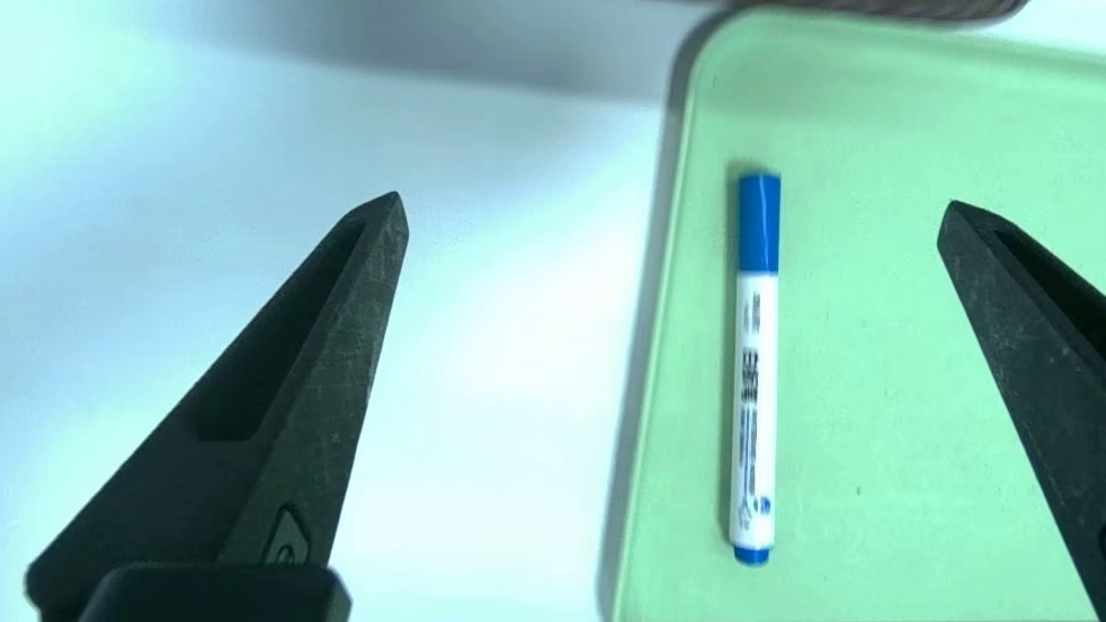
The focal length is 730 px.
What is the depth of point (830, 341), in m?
0.28
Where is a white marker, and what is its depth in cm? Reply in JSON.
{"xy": [758, 187], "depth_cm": 27.1}
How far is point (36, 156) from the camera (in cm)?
29.1
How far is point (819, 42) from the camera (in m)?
0.29
